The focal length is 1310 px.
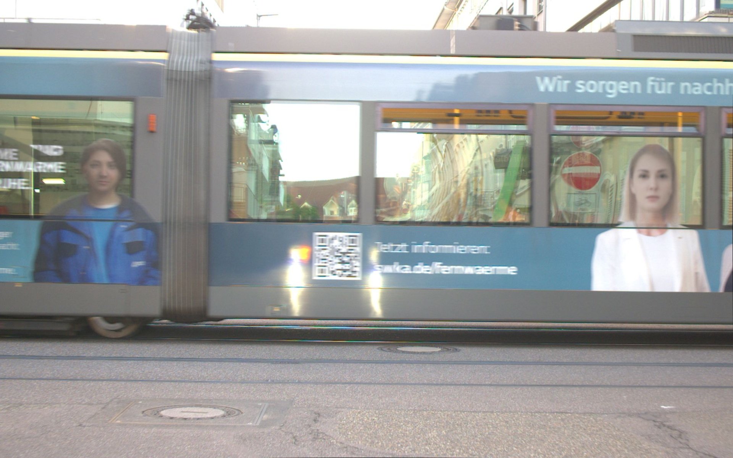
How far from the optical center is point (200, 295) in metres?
13.5

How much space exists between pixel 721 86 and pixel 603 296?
8.14ft

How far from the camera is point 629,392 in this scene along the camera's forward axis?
36.4ft

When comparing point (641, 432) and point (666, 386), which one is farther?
point (666, 386)

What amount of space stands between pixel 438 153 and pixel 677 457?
591 centimetres

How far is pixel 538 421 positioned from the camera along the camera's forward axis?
946cm

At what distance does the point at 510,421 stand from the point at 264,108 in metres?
5.14

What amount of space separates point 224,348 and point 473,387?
3467mm

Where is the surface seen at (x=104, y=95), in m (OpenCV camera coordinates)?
(-2.67, -1.31, 13.45)

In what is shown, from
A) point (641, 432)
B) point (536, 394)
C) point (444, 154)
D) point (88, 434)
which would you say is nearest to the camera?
point (88, 434)

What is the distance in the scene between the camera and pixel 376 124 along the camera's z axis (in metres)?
15.9

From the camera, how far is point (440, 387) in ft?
36.6

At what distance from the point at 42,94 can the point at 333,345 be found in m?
4.04

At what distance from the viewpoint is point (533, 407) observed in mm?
10214

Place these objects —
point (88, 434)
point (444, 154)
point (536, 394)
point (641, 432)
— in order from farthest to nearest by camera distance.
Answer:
point (444, 154)
point (536, 394)
point (641, 432)
point (88, 434)

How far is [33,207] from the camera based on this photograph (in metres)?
13.5

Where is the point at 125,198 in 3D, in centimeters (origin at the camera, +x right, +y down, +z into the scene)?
(-246, -27, 1345)

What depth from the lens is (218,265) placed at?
532 inches

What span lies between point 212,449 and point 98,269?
225 inches

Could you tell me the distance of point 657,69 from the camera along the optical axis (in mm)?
13560

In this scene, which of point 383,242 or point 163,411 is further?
point 383,242

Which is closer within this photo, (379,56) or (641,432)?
(641,432)

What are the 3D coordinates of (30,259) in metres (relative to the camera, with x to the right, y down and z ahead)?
(-3.42, 0.36, 13.39)
